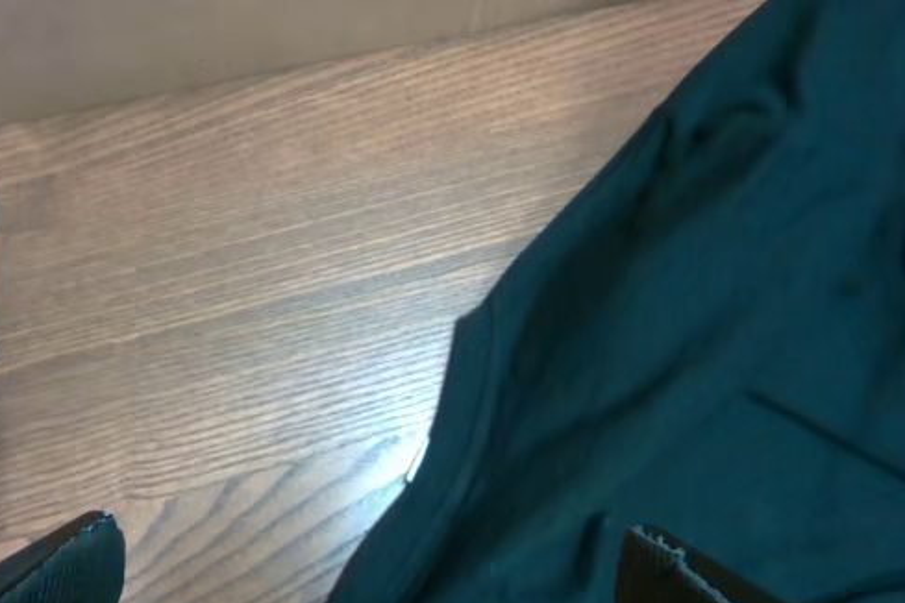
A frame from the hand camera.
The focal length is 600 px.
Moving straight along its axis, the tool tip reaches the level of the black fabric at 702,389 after 21 cm.
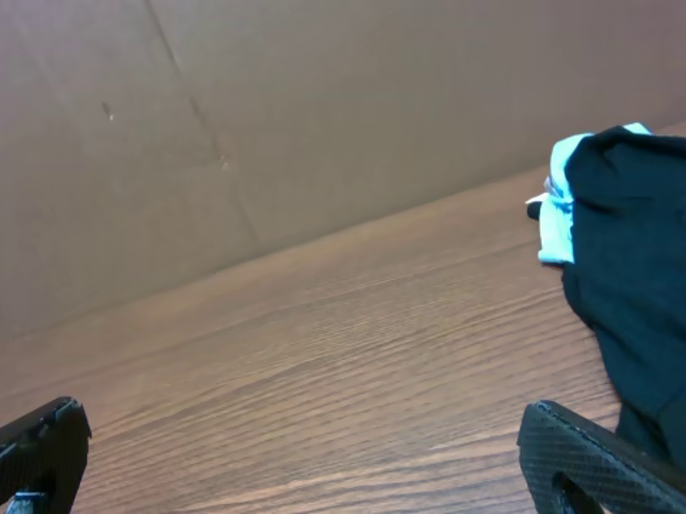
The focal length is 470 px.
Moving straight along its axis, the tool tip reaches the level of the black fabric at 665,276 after 21 cm.
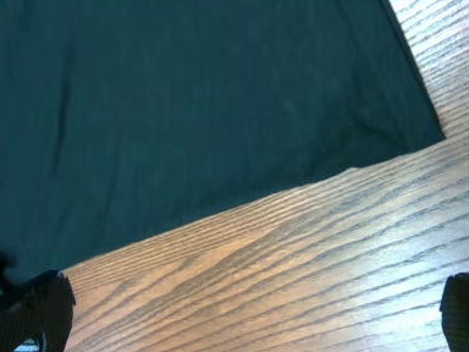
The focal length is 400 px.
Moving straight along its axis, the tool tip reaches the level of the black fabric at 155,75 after 18 cm.
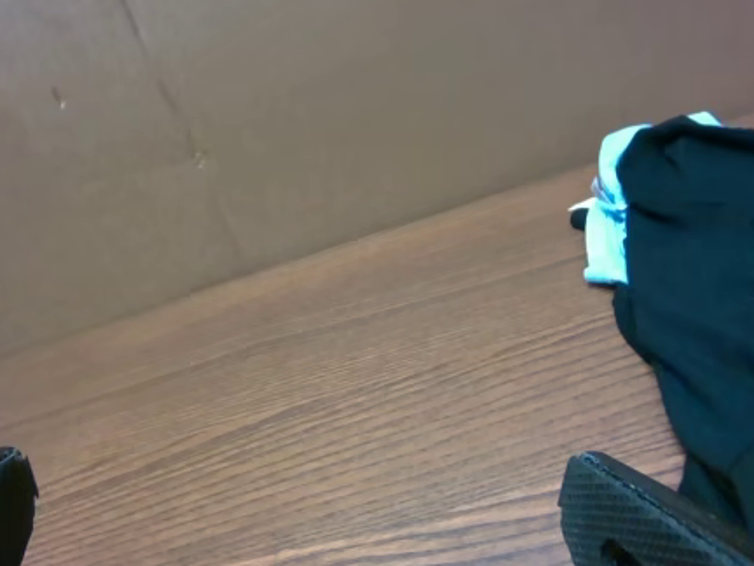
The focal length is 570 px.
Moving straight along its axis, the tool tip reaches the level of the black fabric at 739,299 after 21 cm.
